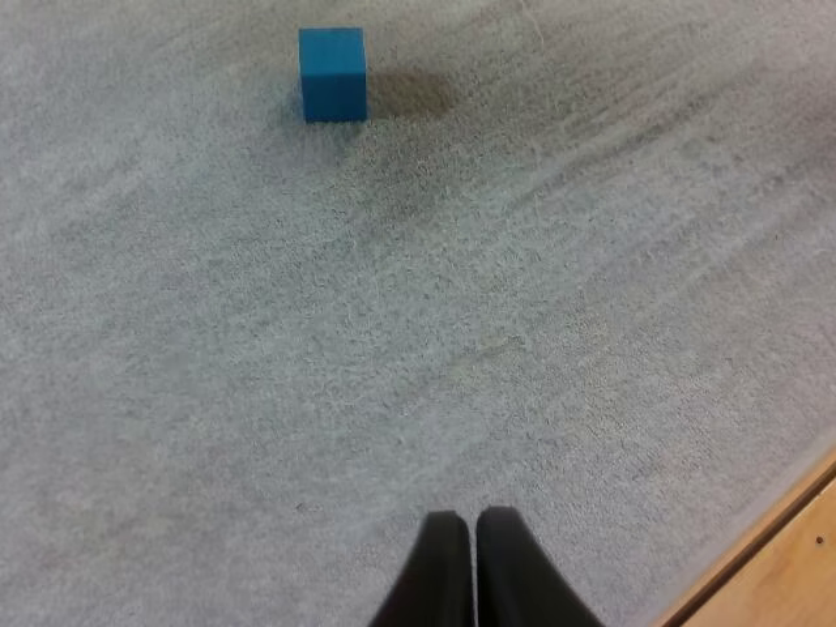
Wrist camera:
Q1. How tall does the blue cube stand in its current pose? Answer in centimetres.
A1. 4.1 centimeters

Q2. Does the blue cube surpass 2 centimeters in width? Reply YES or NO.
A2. YES

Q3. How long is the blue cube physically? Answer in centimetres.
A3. 5.6 centimeters

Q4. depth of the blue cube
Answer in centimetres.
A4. 49.1 centimeters

